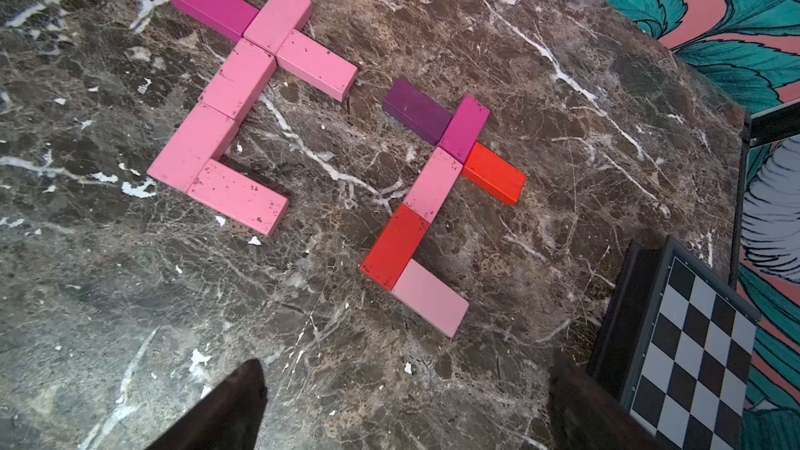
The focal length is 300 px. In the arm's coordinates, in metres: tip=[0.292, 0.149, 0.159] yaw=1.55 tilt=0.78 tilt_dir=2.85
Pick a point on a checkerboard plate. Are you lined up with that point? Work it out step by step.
Checkerboard plate: pixel (695, 344)
Going straight down, the gripper lands at: (356, 327)
Error right in the picture ≈ 0.304 m
Error up in the picture ≈ -0.015 m
Picture right, in the arm's axes = (cos(yaw), sin(yaw)) = (cos(1.55), sin(1.55)) = (0.021, 1.000)
Picture up, in the arm's axes = (-sin(yaw), cos(yaw)) = (-1.000, 0.021)
Move = error right × picture right + error up × picture up = 0.304 × (0.021, 1.000) + (-0.015) × (-1.000, 0.021) = (0.021, 0.304) m
New position = tip + move = (0.292, 0.149) + (0.021, 0.304) = (0.313, 0.453) m
Length of the move = √(0.021² + 0.304²) = 0.305 m
Lined up (within 0.02 m)? 0.305 ≥ 0.02, so no
